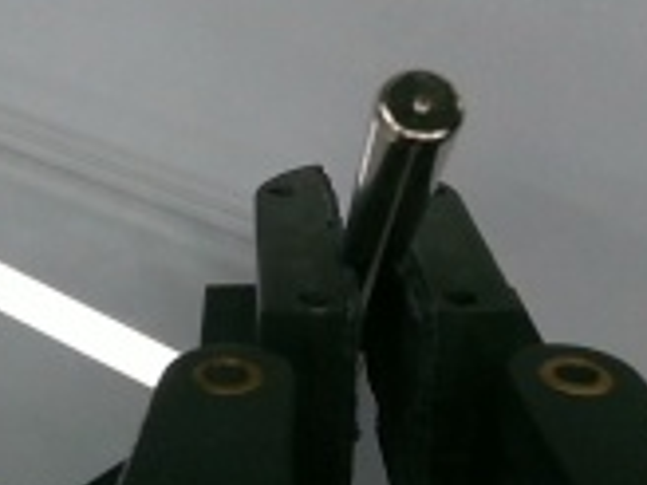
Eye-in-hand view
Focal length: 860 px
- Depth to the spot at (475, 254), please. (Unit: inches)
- Approx. 3in
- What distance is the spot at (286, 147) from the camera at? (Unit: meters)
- Approx. 0.13m
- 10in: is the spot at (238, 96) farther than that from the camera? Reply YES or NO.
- NO
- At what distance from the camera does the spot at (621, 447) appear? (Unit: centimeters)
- Approx. 6cm
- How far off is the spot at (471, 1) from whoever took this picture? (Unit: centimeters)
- Approx. 15cm
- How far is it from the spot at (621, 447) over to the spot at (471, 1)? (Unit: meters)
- Approx. 0.10m
